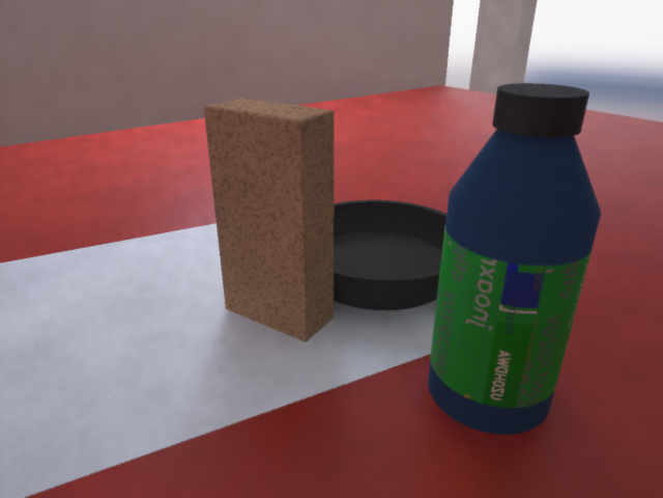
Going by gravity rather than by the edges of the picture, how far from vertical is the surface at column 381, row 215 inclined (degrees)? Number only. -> 16
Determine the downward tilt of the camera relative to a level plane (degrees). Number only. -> 27
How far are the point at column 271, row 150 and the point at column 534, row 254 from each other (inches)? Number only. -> 4.8
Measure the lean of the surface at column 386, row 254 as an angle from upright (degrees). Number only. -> 90
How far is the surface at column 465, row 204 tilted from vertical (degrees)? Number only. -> 28
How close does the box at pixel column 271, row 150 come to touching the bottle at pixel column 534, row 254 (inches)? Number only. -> 2.5
